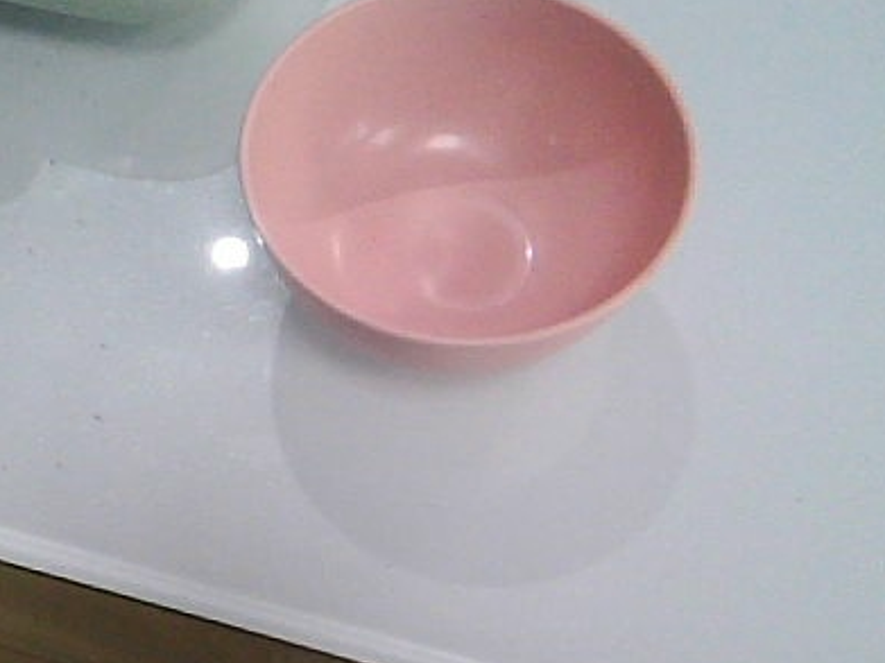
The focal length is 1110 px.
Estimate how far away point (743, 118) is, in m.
0.404
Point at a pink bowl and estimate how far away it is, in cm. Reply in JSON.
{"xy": [469, 155], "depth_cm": 38.7}
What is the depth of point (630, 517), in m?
0.343
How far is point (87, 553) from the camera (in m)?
0.347
